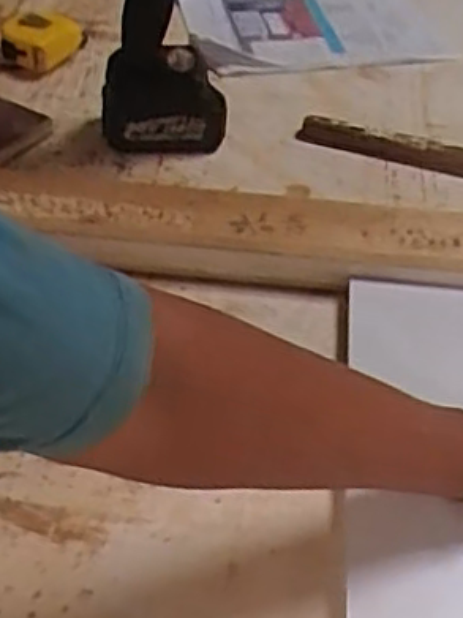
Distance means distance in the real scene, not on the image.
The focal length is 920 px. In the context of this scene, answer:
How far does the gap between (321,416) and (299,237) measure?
0.35m

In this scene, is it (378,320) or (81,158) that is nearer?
(378,320)

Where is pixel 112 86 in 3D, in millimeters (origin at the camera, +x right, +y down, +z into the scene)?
(-108, -204, 848)

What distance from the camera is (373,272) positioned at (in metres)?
0.73

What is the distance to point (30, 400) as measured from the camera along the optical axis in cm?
32.3

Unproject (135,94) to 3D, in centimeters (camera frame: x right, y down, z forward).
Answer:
(-9.0, -20.2, 87.1)

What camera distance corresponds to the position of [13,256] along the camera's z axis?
12.49 inches

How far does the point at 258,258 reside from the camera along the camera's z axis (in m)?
0.74

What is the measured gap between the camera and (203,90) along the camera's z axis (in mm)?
857

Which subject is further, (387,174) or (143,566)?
(387,174)

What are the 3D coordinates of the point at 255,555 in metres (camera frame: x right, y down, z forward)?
(0.014, 0.149, 0.554)

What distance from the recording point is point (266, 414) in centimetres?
42.1

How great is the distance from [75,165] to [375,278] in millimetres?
307

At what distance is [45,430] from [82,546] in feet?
0.77

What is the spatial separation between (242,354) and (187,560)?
19.3 cm

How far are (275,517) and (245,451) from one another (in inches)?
6.58

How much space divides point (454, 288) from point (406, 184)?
17.7cm

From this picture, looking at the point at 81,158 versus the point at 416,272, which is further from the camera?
the point at 81,158

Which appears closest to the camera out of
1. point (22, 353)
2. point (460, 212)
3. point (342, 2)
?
point (22, 353)

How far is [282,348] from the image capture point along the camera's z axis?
1.482 ft

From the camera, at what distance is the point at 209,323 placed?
411 mm

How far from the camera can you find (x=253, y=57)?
1.02m

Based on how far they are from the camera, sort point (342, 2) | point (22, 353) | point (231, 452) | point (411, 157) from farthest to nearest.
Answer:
point (342, 2)
point (411, 157)
point (231, 452)
point (22, 353)
